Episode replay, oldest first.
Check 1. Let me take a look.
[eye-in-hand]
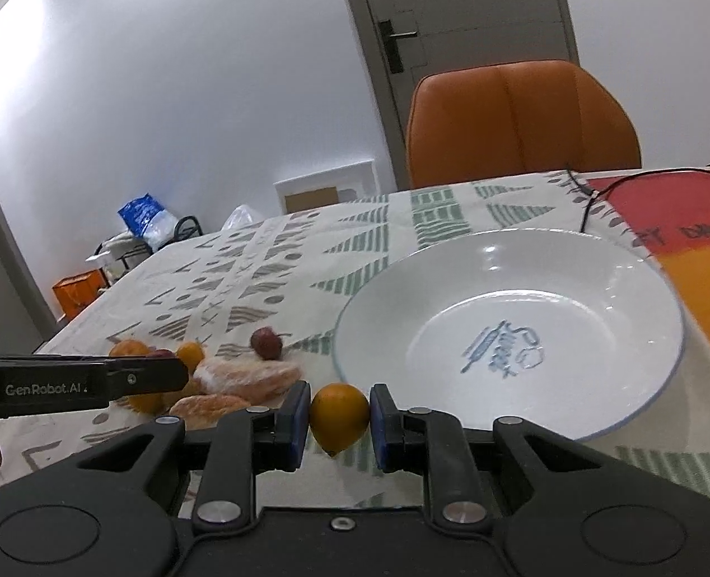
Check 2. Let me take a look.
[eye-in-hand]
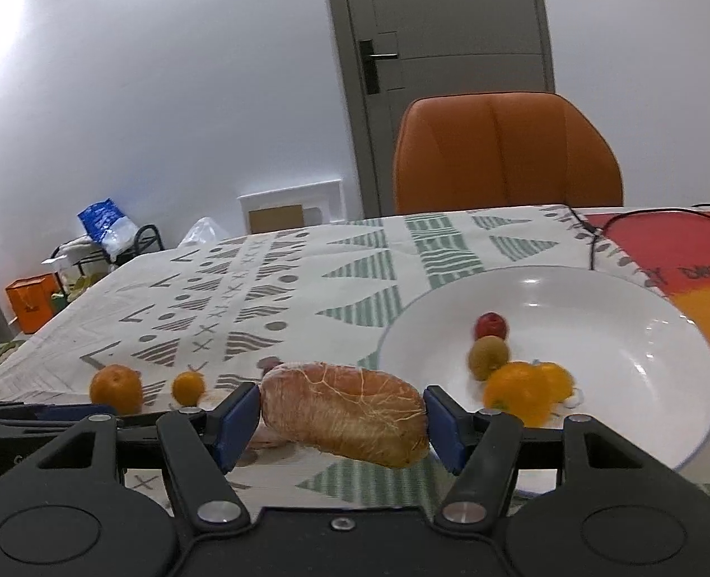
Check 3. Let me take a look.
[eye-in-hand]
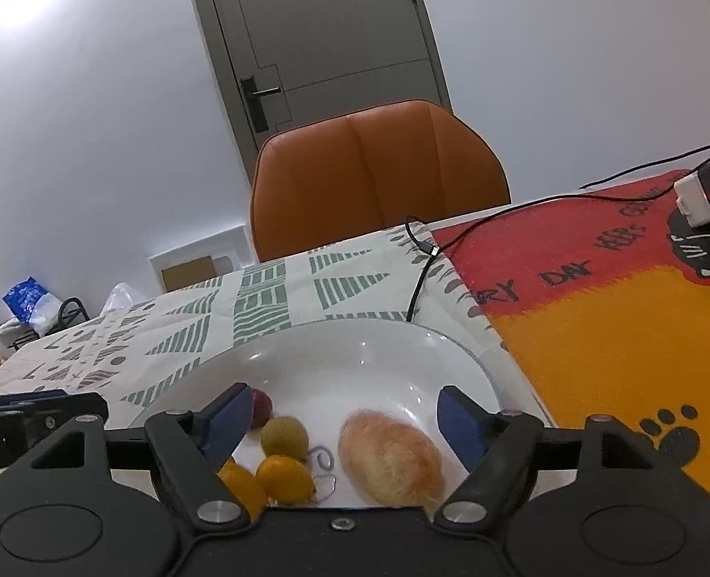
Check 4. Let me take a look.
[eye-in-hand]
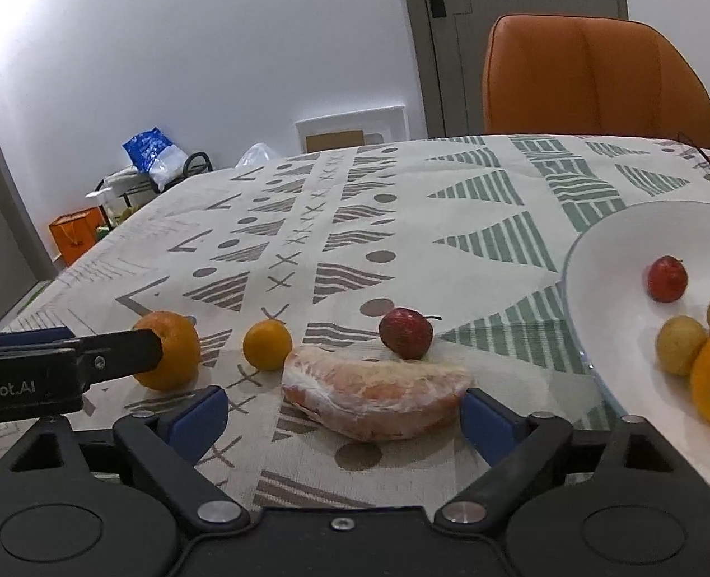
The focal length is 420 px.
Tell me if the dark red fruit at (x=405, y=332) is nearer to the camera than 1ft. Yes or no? yes
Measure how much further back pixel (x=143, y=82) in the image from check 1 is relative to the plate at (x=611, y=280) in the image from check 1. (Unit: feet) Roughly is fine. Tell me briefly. Something like 5ft.
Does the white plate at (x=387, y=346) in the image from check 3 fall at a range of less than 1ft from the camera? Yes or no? yes
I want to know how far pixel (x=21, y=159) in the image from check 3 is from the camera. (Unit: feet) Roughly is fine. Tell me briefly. Approximately 5ft.
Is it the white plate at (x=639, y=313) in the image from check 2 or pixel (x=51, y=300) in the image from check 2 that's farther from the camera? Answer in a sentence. Pixel (x=51, y=300) in the image from check 2 is deeper.
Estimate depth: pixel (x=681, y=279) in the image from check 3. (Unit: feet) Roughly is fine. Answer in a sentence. The depth is 1ft.
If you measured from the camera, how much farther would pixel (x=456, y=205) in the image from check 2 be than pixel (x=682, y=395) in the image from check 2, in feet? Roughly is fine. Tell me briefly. 2ft, approximately.
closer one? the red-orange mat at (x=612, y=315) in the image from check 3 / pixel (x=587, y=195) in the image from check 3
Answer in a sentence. The red-orange mat at (x=612, y=315) in the image from check 3 is closer.
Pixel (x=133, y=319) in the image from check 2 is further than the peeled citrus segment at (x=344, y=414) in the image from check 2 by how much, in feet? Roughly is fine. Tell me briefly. Looks like 1ft.
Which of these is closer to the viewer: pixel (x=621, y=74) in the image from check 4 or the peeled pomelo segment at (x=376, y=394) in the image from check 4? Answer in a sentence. That would be the peeled pomelo segment at (x=376, y=394) in the image from check 4.
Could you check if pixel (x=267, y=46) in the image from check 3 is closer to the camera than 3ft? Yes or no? no
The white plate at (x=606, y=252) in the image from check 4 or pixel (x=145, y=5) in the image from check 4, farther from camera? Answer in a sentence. Pixel (x=145, y=5) in the image from check 4 is further away.
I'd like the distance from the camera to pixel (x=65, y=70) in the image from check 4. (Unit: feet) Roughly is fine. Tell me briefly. Depth: 5ft.
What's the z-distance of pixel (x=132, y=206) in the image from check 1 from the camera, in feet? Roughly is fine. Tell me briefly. About 6ft.
